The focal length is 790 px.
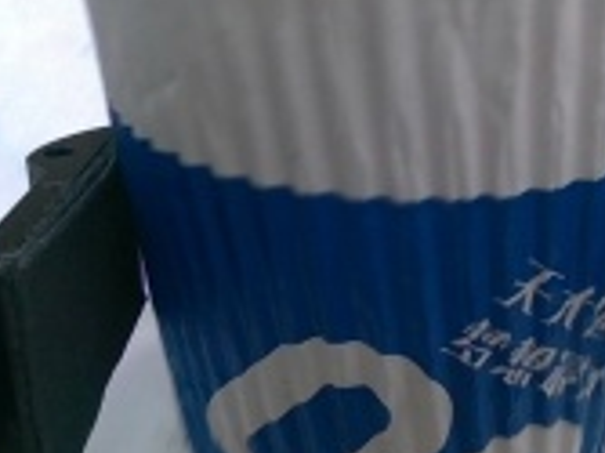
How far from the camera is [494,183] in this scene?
0.064 m

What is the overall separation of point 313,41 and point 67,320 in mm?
38

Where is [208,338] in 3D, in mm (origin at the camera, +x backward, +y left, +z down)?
(-84, 10, 12)

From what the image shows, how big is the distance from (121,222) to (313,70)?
0.121ft

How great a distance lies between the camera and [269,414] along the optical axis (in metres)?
0.083

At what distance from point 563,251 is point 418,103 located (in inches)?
0.81

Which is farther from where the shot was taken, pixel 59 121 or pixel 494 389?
pixel 59 121

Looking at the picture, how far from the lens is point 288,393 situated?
8.0 cm

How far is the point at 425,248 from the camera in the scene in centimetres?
6.8

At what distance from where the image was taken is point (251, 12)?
2.38 inches

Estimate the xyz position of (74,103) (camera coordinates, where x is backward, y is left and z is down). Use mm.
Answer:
(-201, 58, -32)

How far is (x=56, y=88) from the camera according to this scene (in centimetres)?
20.5

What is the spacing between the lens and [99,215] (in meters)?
0.084

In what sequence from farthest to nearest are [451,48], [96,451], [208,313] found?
[96,451] → [208,313] → [451,48]

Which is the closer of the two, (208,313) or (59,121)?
(208,313)

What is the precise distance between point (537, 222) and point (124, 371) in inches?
4.05

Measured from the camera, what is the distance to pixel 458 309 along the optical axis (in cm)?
7.1

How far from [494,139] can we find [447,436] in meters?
0.032

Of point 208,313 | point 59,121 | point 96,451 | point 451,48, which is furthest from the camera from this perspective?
point 59,121

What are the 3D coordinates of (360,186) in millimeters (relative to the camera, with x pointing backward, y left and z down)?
(-66, -5, -3)

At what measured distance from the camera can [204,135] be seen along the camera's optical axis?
6.9 cm

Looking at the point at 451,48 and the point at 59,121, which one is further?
the point at 59,121

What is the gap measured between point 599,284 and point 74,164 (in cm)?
5.6
